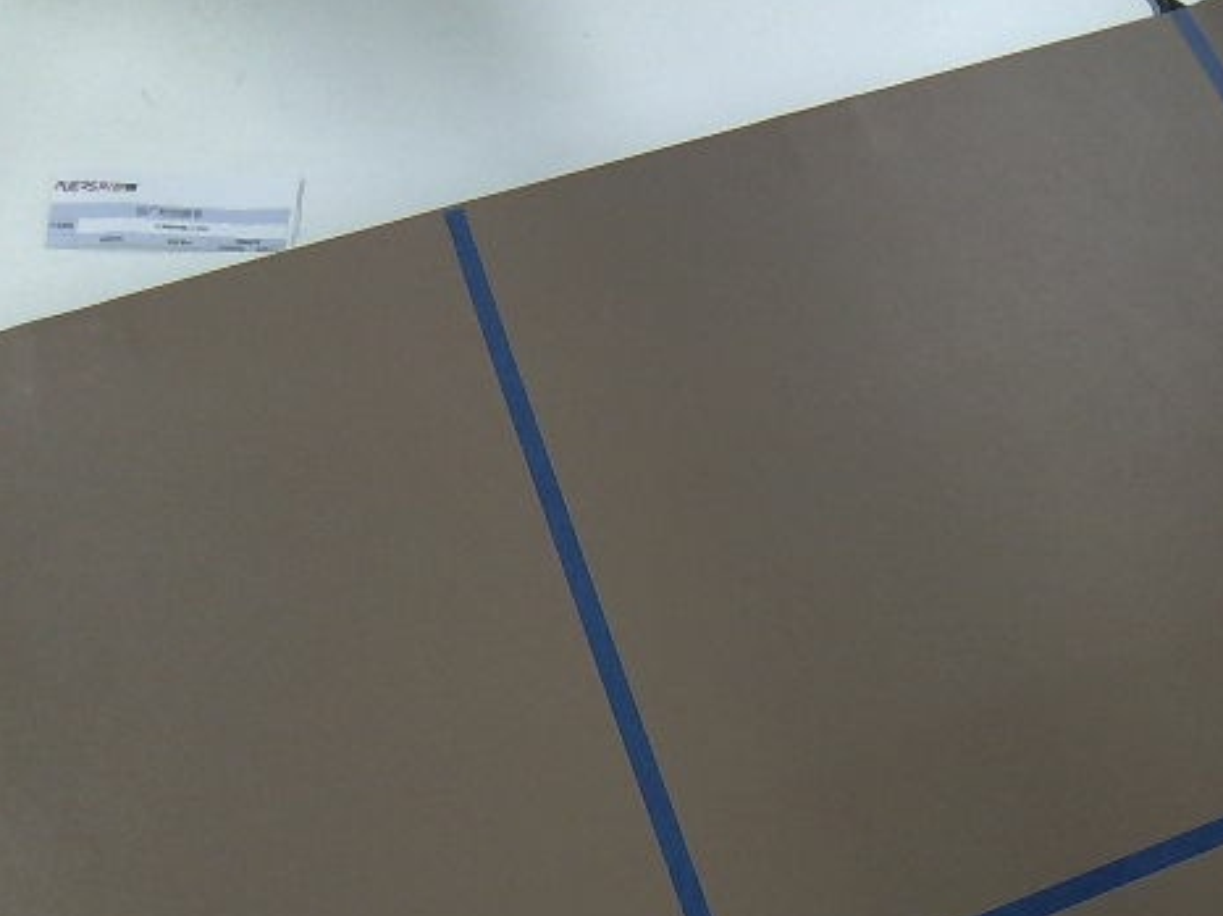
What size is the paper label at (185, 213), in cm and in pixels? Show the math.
Physical size ≈ 14.0 cm
Edges: (51, 210), (297, 216)
Size in the image = √((297 − 51)² + (216 − 210)²) = 246 px
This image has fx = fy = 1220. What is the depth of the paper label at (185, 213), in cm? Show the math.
Depth = focal length × physical size ÷ size in the image = 1220 × 14.0 ÷ 246 = 69.4 cm
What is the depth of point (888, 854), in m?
0.495
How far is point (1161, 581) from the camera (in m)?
0.541
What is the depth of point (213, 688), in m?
0.507
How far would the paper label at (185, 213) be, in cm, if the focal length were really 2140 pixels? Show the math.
Depth = focal length × physical size ÷ size in the image = 2140 × 14.0 ÷ 246 = 121.8 cm
